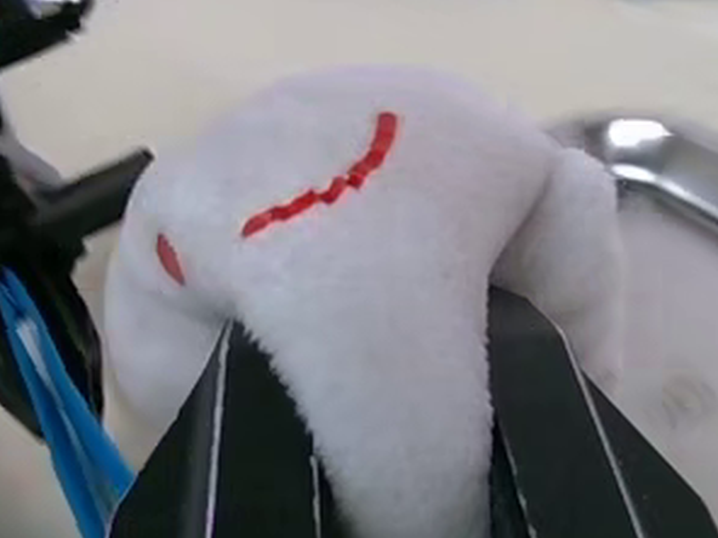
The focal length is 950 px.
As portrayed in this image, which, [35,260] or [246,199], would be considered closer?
[246,199]

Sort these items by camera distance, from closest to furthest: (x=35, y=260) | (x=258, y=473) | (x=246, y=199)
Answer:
(x=258, y=473) < (x=246, y=199) < (x=35, y=260)

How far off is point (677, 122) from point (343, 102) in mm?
435

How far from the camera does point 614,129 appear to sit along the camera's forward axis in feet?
1.56

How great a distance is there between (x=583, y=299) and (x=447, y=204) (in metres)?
0.02

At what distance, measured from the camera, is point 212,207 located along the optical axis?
8.5 cm

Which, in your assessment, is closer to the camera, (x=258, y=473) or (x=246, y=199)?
(x=258, y=473)

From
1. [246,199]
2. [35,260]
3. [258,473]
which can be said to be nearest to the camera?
[258,473]

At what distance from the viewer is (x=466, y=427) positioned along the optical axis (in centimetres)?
6.7

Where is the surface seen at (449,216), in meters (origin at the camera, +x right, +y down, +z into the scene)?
(0.007, -0.004, 0.082)

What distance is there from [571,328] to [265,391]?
1.67 inches

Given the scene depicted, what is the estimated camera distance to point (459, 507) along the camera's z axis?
64mm

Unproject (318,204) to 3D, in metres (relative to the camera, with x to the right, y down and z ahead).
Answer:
(-0.003, -0.005, 0.080)

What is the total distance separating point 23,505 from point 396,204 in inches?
11.22

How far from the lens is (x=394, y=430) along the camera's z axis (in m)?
0.07

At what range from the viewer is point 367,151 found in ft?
0.28

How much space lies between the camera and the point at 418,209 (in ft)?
0.26

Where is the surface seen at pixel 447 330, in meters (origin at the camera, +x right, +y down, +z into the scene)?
(0.006, 0.005, 0.071)

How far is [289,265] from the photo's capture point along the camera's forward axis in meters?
0.08

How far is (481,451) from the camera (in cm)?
6.6
